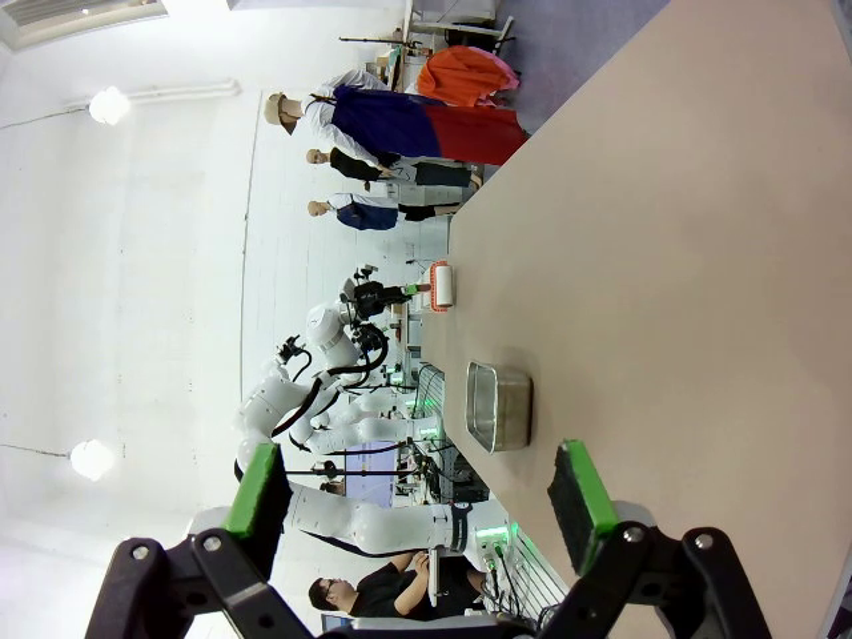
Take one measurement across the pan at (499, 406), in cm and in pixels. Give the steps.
Physical size ≈ 12.3 cm
Edge pixels: (499, 365), (499, 451)
Apparent size = 451 - 365 = 86 px
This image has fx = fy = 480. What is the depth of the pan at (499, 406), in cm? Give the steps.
Depth = focal length × physical size / apparent size = 480 × 12.3 / 86 = 68.7 cm
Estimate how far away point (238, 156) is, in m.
4.377
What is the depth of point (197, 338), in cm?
421.2
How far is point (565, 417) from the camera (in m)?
0.561
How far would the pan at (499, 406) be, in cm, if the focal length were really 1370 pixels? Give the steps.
Depth = focal length × physical size / apparent size = 1370 × 12.3 / 86 = 195.9 cm
